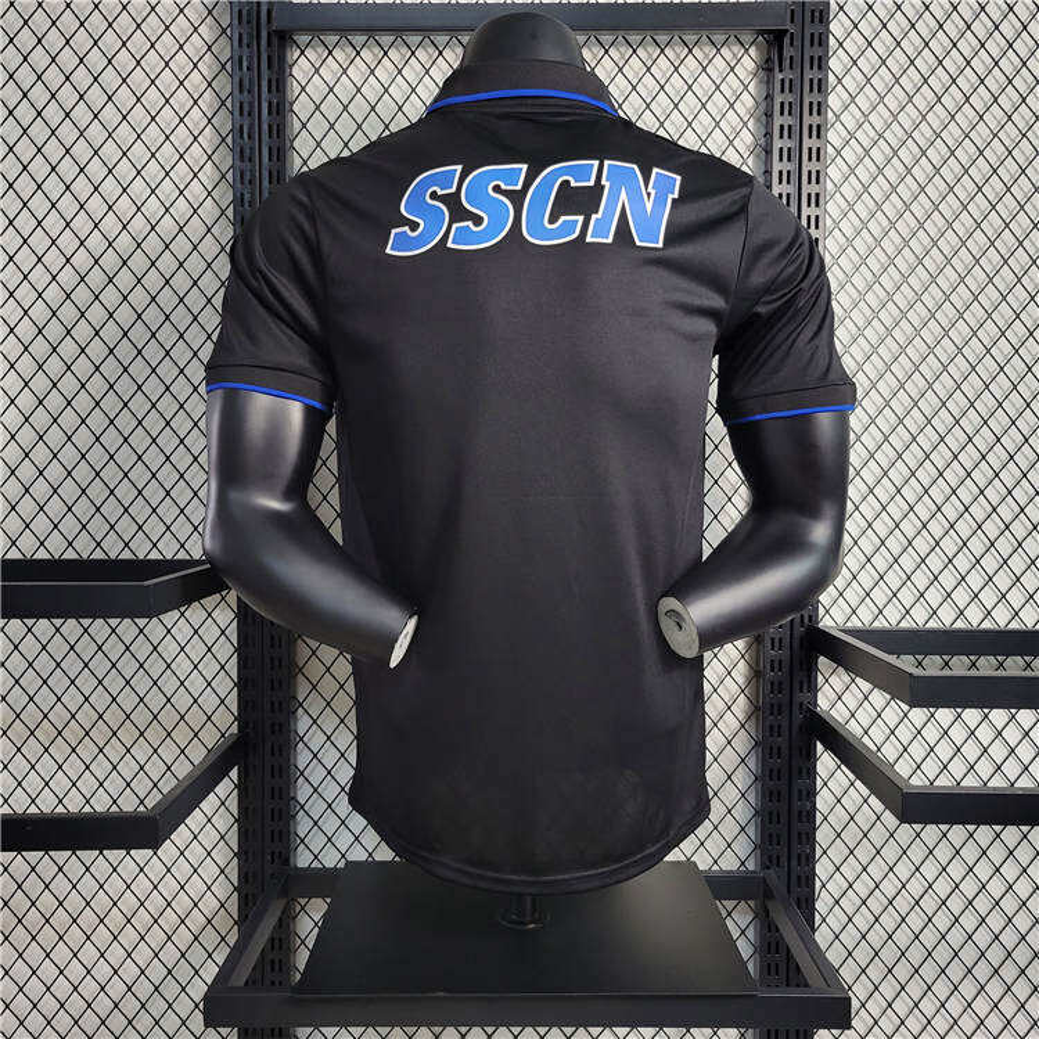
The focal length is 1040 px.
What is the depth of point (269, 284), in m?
0.938
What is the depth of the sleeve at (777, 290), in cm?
99.0
